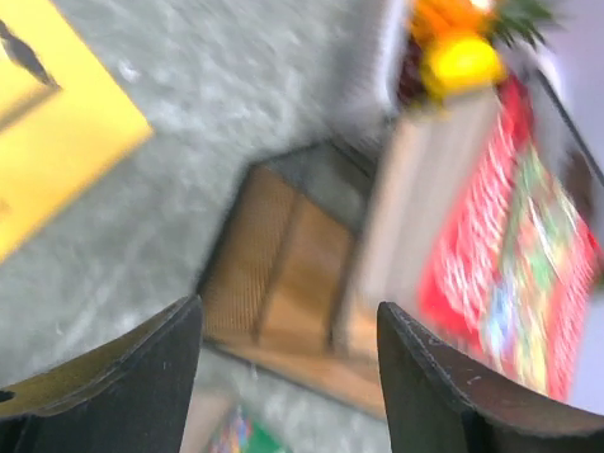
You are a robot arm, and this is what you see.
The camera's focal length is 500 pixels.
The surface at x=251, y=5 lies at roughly 45.4 centimetres from the camera.
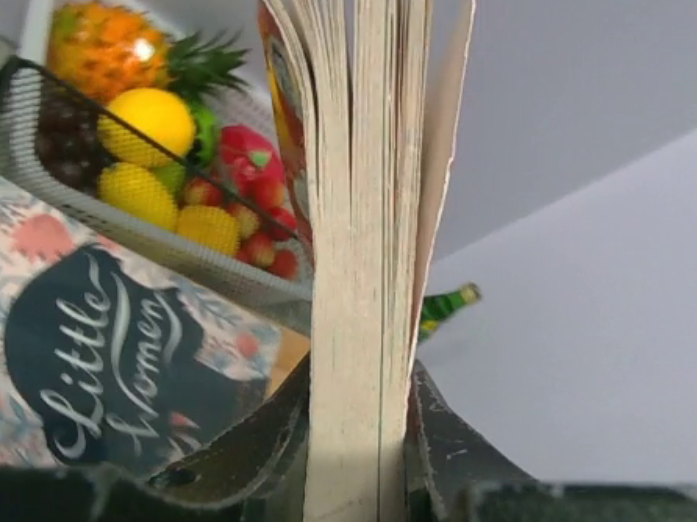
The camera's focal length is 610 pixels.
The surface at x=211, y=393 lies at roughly 36.2 centimetres from the camera.
